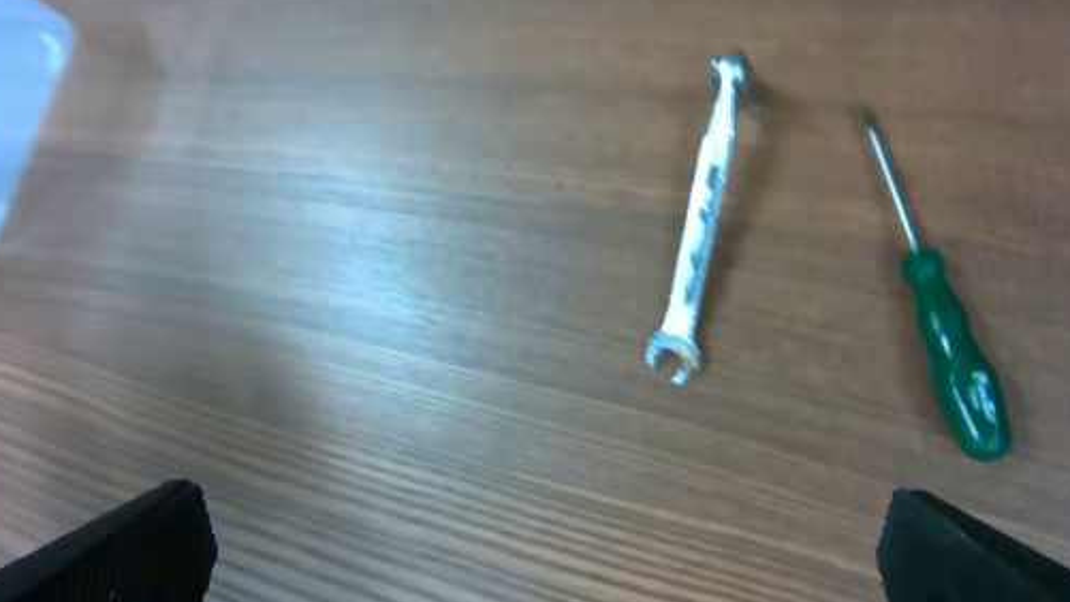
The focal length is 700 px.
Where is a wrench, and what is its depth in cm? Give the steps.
Position in the image: (671, 342)
Opposite edges: (673, 358), (731, 54)
Size in pixels = √((731 − 673)² + (358 − 54)²) = 309 px
Physical size ≈ 11.9 cm
Distance from the camera = focal length × physical size ÷ size in pixels = 700 × 11.9 ÷ 309 = 27.0 cm
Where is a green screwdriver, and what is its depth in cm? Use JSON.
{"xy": [966, 383], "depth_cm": 22.7}
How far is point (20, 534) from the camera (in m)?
0.36
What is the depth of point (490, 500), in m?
0.28
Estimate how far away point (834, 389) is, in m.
0.26
